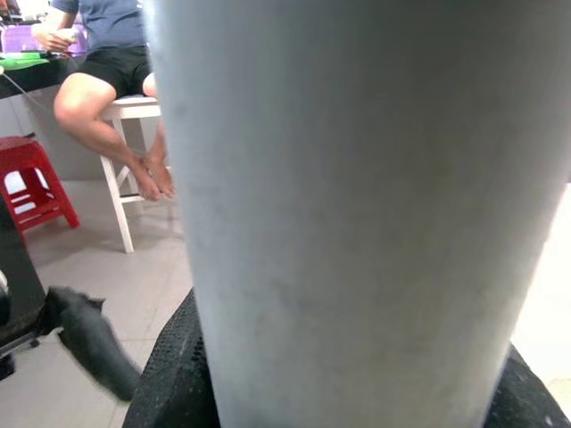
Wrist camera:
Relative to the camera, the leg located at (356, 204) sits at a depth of 4.6 cm.
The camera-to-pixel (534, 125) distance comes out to 4.3 cm.
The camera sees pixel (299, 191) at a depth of 4.6 cm.
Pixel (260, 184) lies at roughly 4.7 cm from the camera.
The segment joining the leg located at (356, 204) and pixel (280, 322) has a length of 2.2 cm.
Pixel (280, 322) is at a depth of 5.5 cm.
